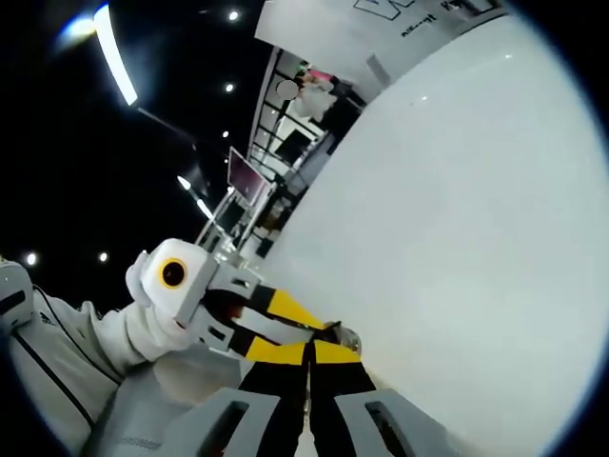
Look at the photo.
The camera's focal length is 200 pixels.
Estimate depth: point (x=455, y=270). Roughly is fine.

Around 9 cm.

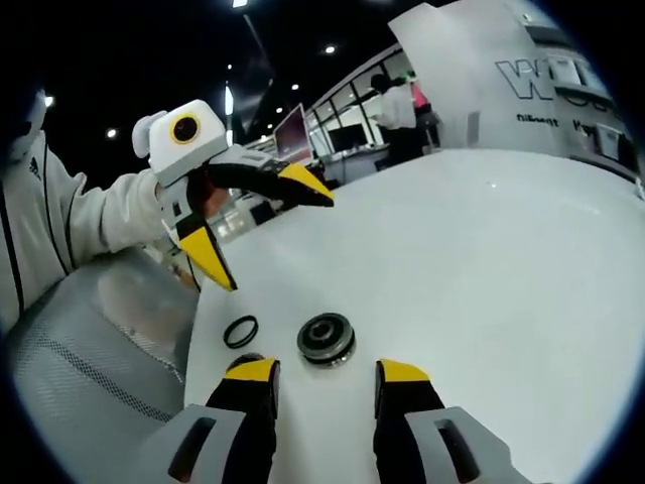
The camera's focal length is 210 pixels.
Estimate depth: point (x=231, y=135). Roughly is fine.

Around 414 cm.

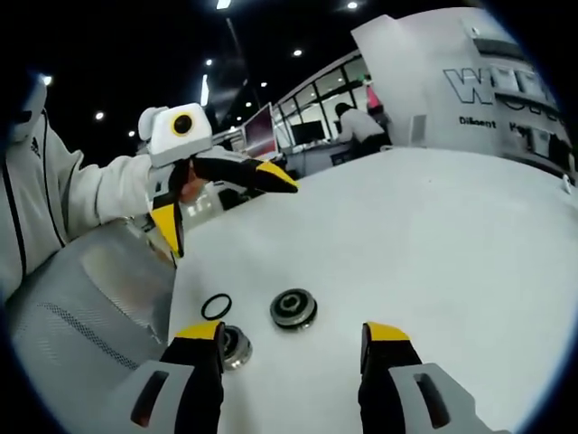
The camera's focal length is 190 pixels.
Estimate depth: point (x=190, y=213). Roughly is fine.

Around 420 cm.

